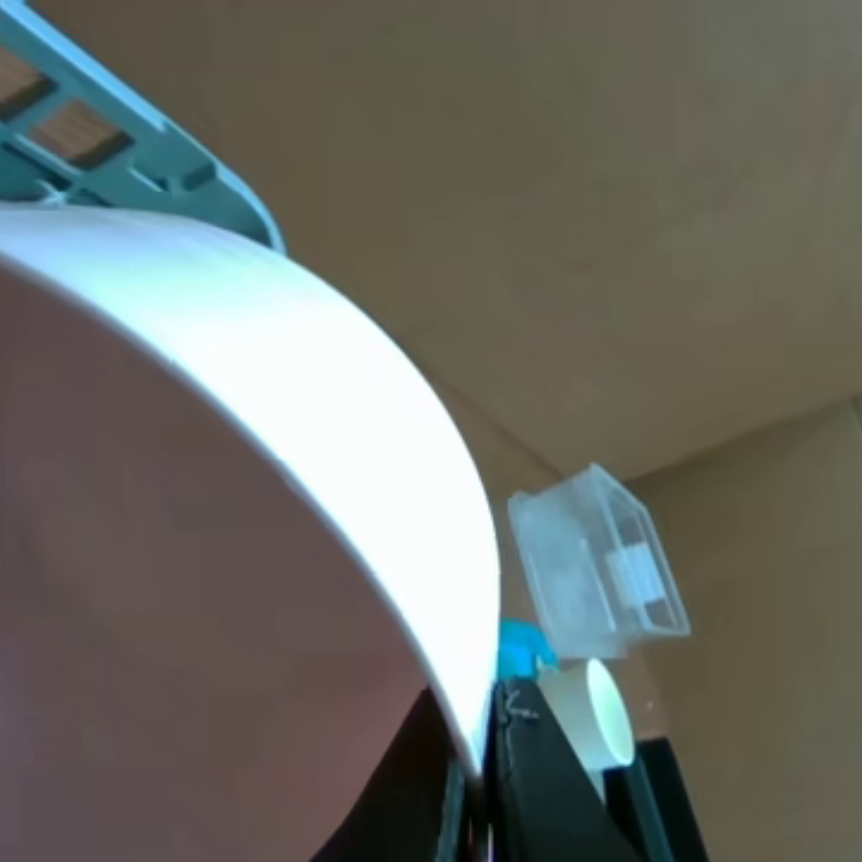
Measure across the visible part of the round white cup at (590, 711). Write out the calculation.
True size ≈ 7.4 cm
Edges: (569, 669), (618, 768)
Apparent size = sqrt((618 - 569)^2 + (768 - 669)^2) = 110 px
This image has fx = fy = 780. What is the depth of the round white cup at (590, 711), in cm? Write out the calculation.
Distance from the camera = focal length * true size / apparent size = 780 * 7.4 / 110 = 52.5 cm
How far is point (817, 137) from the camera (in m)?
0.591
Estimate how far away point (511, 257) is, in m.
0.642
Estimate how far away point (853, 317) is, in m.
0.928
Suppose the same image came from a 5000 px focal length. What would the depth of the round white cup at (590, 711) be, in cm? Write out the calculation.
Distance from the camera = focal length * true size / apparent size = 5000 * 7.4 / 110 = 336.4 cm
